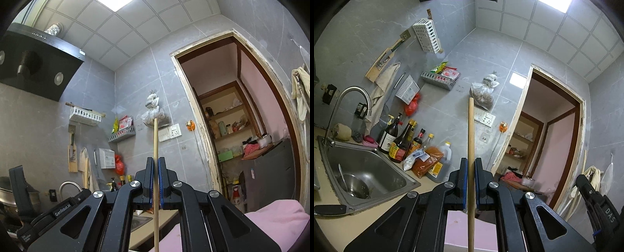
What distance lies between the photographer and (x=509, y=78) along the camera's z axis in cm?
86.2

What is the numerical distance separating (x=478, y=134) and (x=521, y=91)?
48.8 cm

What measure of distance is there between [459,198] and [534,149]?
220.5 centimetres

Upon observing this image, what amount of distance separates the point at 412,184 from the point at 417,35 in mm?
821

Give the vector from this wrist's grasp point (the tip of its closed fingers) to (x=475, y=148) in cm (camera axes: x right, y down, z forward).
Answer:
(3.9, 7.8, 63.0)

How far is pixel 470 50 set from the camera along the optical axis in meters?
0.94

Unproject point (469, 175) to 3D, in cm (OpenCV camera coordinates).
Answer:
(0.0, 4.3, 10.8)

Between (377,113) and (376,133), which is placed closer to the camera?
(377,113)

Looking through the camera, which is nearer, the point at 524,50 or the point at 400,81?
the point at 400,81

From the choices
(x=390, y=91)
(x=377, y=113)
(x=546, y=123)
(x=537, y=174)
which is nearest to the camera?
(x=377, y=113)

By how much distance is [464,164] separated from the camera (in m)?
0.10

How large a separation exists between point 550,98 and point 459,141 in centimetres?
175.8

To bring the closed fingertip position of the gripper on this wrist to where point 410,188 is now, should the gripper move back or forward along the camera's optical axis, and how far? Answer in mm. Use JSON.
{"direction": "forward", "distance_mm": 277}

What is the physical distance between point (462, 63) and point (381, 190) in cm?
107.9

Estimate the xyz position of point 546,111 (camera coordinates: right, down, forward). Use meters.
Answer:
(1.512, -0.369, 1.959)

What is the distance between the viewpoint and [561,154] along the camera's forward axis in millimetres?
1145

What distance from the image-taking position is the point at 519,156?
1995 millimetres

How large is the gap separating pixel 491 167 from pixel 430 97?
2.200 ft

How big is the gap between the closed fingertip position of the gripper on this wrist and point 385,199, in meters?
0.32

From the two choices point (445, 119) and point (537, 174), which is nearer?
point (445, 119)

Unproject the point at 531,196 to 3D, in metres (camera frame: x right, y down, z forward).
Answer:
(0.041, 0.043, 0.063)

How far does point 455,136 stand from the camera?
77.8 centimetres

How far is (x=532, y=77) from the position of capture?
3.303ft

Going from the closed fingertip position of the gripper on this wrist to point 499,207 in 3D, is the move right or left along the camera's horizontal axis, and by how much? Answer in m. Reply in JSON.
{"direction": "right", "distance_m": 0.018}

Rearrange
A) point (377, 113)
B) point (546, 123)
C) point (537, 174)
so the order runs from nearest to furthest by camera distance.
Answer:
1. point (377, 113)
2. point (537, 174)
3. point (546, 123)

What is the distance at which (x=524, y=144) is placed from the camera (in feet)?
6.83

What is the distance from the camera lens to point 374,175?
1.475 feet
